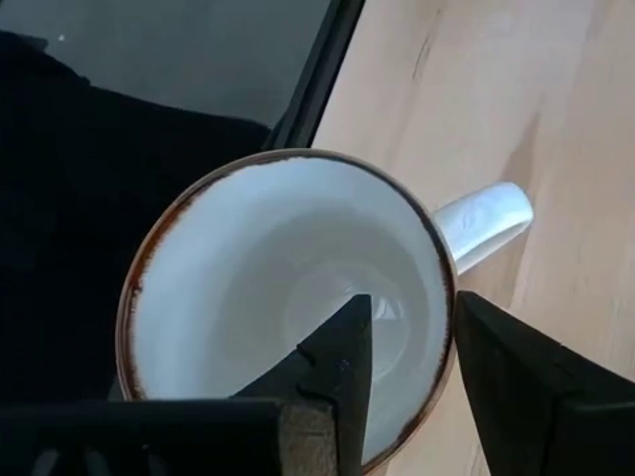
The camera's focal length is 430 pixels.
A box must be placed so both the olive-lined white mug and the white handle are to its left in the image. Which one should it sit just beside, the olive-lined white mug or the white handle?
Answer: The white handle.
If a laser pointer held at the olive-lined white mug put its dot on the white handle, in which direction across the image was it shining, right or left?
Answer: Right.
